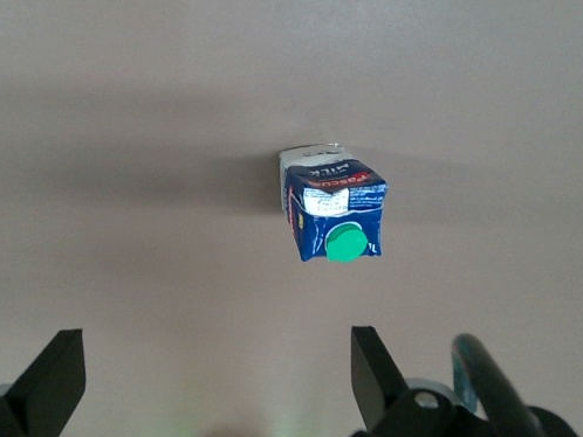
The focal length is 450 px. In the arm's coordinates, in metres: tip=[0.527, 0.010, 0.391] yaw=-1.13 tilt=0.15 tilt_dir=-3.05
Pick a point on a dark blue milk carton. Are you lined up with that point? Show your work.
Dark blue milk carton: at (331, 192)
Spot straight below the gripper: (251, 137)
Offset right in the picture ~ 0.068 m
Offset up in the picture ~ -0.007 m
Picture right, in the arm's axes = (cos(yaw), sin(yaw)) = (cos(-1.13), sin(-1.13)) = (0.427, -0.904)
Picture up, in the arm's axes = (-sin(yaw), cos(yaw)) = (0.904, 0.427)
Move = offset right * picture right + offset up * picture up = 0.068 * (0.427, -0.904) + (-0.007) * (0.904, 0.427) = (0.023, -0.064) m
Goal = tip + move = (0.527, 0.010) + (0.023, -0.064) = (0.550, -0.054) m
Distance to move = sqrt(0.023**2 + (-0.064)**2) = 0.068 m
Lined up (within 0.02 m)? 0.068 >= 0.02, so no
